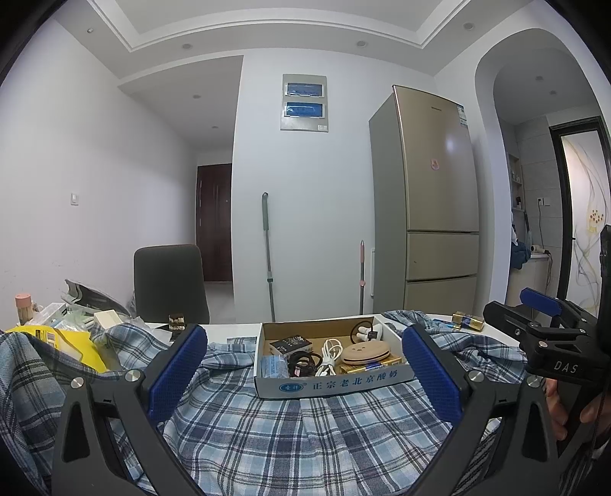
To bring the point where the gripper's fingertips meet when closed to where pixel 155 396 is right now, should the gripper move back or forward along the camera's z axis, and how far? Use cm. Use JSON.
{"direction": "back", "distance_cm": 7.0}

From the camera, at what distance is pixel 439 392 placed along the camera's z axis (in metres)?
0.071

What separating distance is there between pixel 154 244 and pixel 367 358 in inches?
115.75

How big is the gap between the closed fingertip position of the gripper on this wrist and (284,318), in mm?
1493

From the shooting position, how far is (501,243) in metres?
1.220

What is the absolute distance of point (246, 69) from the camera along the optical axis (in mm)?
1335

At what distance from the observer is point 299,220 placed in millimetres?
1517

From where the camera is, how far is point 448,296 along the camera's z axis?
1.125m

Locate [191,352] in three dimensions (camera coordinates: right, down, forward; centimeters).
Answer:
(-5.3, 4.4, 9.4)

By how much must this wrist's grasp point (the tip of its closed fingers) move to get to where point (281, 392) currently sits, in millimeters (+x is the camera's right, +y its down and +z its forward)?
(-32, 147, 149)

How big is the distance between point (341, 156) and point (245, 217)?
772mm

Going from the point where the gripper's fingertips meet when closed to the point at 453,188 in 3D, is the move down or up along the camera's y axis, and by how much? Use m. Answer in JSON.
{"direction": "up", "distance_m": 0.414}

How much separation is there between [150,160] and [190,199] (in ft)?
4.863

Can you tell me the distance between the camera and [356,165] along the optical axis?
59.49 inches

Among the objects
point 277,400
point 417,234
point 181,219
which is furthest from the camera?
point 181,219

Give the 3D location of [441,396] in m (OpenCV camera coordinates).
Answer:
(0.053, 0.054, 0.069)

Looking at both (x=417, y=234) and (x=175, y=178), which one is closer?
(x=417, y=234)

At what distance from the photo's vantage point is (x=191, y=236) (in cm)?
380.7

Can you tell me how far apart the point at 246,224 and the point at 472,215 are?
1406 millimetres

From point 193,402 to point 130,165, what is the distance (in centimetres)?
255.4

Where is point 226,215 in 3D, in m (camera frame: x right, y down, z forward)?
(-1.404, -0.752, 3.966)

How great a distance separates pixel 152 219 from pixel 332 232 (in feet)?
7.407

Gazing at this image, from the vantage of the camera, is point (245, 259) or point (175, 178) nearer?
point (245, 259)

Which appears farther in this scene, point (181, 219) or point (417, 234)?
point (181, 219)

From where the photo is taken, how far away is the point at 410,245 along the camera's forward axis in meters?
1.077

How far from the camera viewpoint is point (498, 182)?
1.168 meters

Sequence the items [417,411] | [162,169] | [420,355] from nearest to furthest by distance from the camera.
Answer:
[420,355] → [417,411] → [162,169]
